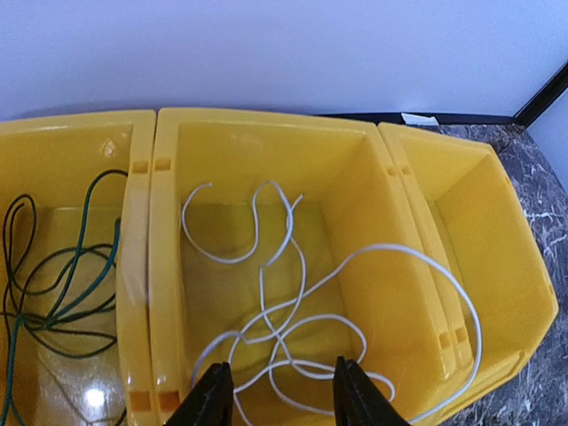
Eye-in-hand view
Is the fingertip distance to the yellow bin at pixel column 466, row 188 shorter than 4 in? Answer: No.
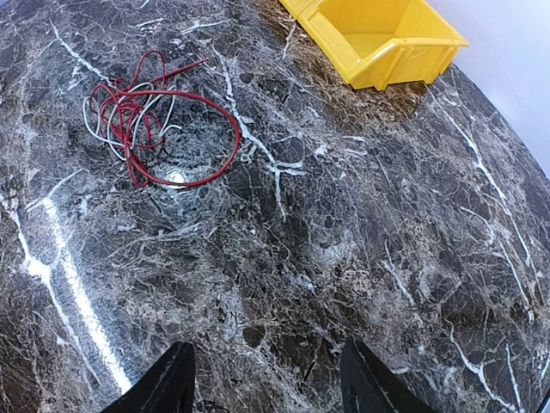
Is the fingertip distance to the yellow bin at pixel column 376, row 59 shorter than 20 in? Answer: Yes.
